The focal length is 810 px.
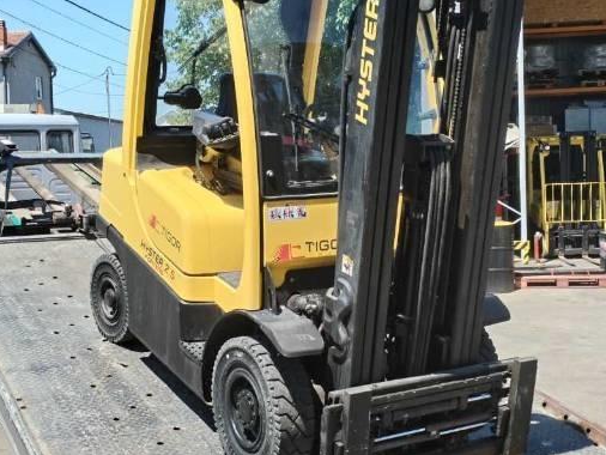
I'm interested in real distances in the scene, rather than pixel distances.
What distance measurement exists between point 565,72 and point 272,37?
1612 cm

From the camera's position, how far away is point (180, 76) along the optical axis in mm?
4282

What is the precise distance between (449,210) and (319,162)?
69 cm

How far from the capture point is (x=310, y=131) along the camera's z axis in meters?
3.74

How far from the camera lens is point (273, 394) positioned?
3276 millimetres

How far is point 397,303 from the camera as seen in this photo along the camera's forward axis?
11.7ft

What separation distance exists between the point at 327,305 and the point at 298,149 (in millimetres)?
785

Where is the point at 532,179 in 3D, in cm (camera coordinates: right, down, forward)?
(433, -92, 1539)

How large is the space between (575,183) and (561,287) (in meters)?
3.27

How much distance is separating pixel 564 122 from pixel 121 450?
52.2ft

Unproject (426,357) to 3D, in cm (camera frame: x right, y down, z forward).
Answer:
(54, 57, 357)

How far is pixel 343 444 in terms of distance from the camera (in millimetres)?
3137

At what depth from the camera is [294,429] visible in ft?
10.7

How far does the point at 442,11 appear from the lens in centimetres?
342

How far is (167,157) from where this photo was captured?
4575 millimetres

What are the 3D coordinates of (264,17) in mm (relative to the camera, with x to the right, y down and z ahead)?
(-176, -943, 3615)

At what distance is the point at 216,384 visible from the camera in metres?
3.67

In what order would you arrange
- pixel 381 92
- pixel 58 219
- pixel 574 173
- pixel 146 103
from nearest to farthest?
pixel 381 92
pixel 146 103
pixel 58 219
pixel 574 173

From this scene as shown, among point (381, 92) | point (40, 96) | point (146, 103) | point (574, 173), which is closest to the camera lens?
point (381, 92)

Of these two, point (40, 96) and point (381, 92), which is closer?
point (381, 92)

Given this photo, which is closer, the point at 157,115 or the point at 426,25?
the point at 426,25

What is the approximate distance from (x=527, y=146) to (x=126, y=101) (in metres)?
11.9

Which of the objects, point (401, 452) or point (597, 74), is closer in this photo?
point (401, 452)
